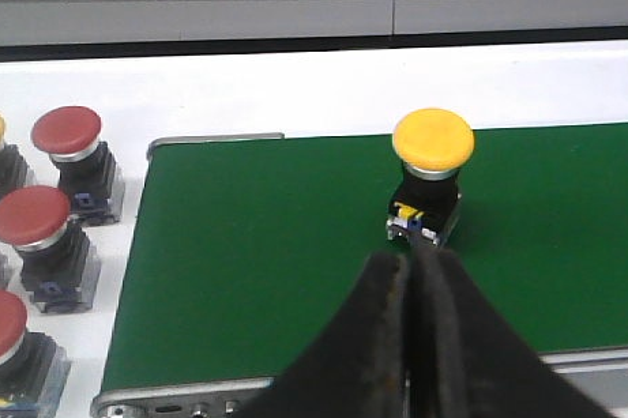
Is this statement false or true: the yellow button located at [432, 138] is not to the left of the red button located at [67, 130]?
A. true B. false
A
If this photo were mirrored horizontally, which would appear on the left, the red button located at [67, 130] or the yellow button located at [432, 138]?
A. the red button B. the yellow button
B
